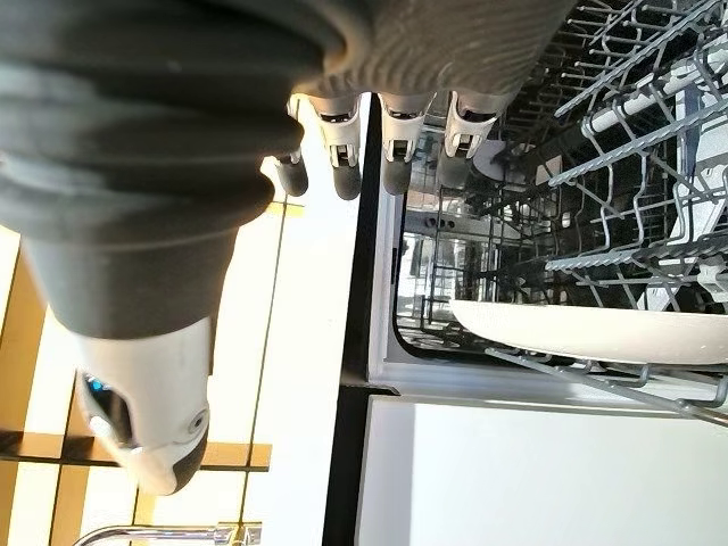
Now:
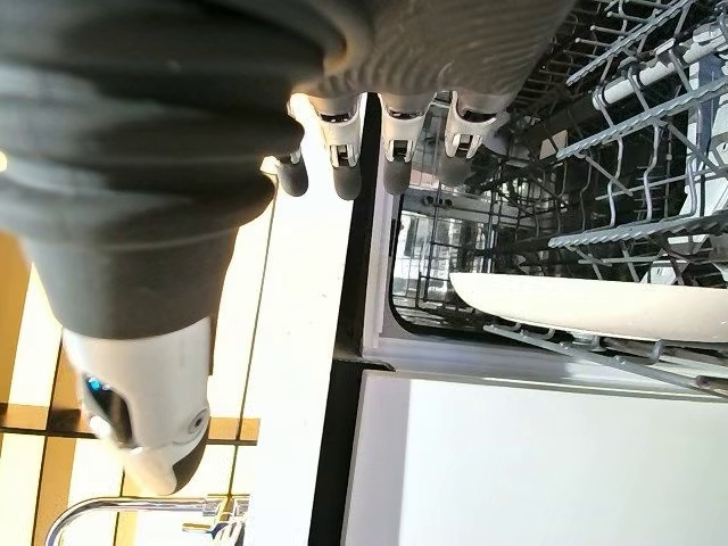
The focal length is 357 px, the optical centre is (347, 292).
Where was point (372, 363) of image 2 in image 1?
[378, 388]
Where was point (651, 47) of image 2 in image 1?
[632, 81]
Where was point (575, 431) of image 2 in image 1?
[579, 451]
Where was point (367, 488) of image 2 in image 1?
[376, 511]
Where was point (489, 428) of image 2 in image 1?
[494, 449]
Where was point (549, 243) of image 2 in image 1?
[546, 267]
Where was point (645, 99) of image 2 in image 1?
[631, 128]
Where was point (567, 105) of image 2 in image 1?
[557, 133]
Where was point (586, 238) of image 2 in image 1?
[580, 262]
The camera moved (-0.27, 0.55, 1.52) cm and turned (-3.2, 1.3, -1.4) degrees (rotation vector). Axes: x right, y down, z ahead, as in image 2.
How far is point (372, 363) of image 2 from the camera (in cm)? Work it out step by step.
In image 1: (378, 388)
Lens distortion: small
With the camera's turn undone = (378, 388) rotated by (3.2, -1.3, 1.4) degrees = (367, 367)
Disparity in x = 367 - 372 = -5 px, too small to triangulate
Estimated depth ~ 26.3 cm
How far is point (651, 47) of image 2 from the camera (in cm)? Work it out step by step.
In image 1: (632, 81)
Lens distortion: small
With the camera's turn undone = (632, 81) rotated by (3.2, -1.3, 1.4) degrees = (634, 65)
Disparity in y = 65 - 47 = 18 px
Pixels from centre = 65 - 292 = -227 px
Depth = (focal length * move down - pixels from centre * move ahead) / disparity = (357 * 0.55 - (-227) * 1.52) / 18 = (196.35 - (-345.04)) / 18 = 541.39 / 18 = 30.1 cm
